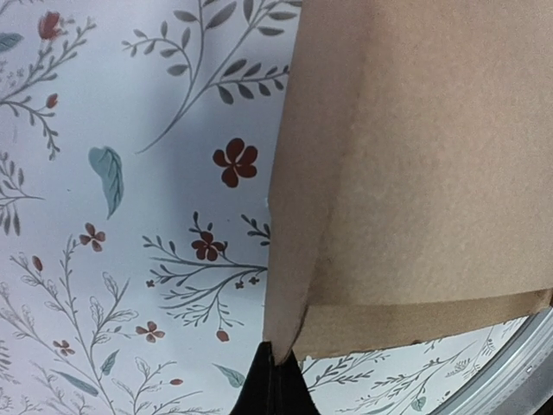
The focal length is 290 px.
Give the depth of the point at (480,397) relative to the camera. Reply in plain English.
The depth is 22.5 centimeters.

Which is further into the scene, the point at (397,124) or the point at (443,373)? Reply in plain English.
The more distant is the point at (443,373).

The point at (397,128) from the point at (397,124), distance? Reply in plain English.
Best guess: 0.1 centimeters.

Next, the distance between the point at (480,397) and the point at (443,373). Reply in plain English.
About 13.6 centimeters.

Camera-to-point at (243,72) range? Reply in plain English.
That's 9.4 centimeters.

I need to know which is nearer the camera, the point at (397,128) or the point at (57,194). Reply in plain English.
The point at (397,128), I think.

I need to know: is the point at (70,389) over 6 centimeters from the camera?
Yes

